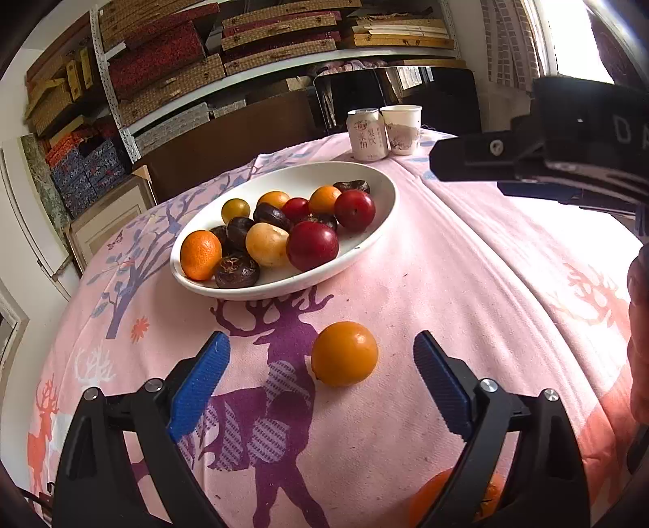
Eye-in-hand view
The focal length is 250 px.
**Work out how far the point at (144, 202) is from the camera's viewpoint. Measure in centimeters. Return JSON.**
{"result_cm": 91.6}

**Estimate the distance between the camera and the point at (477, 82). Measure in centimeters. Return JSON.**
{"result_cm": 91.6}

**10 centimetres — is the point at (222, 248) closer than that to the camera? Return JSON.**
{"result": false}

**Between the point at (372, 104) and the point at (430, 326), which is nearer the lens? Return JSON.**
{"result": "point at (430, 326)"}

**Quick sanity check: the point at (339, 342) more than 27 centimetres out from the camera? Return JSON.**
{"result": false}

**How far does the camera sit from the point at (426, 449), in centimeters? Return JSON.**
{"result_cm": 9.6}

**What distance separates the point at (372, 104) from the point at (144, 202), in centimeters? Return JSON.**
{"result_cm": 114.3}

